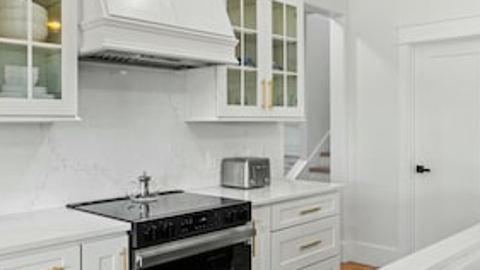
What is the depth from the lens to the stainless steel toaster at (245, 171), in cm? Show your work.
Edge pixels: (220, 173), (271, 173)
True size across the line of sight ≈ 34.5 cm
Size in the image = 271 − 220 = 51 px
Focal length ≈ 520 px
Depth = focal length × true size ÷ size in the image = 520 × 34.5 ÷ 51 = 351.8 cm
